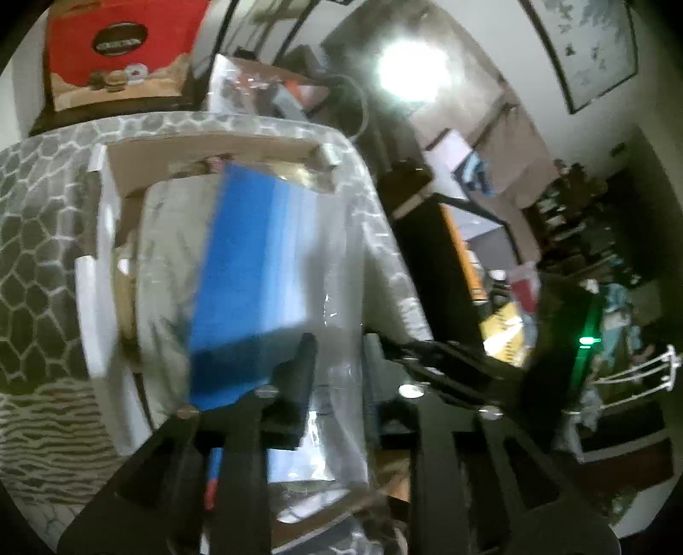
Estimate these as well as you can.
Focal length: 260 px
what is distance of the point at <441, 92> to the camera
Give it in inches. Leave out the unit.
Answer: 27.7
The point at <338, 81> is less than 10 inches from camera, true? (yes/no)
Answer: no
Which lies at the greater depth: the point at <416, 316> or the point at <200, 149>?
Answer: point at <416, 316>
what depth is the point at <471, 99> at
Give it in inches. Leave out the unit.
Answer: 30.5
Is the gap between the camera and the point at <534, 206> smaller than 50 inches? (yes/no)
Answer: no
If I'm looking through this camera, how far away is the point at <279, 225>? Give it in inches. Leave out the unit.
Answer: 5.6
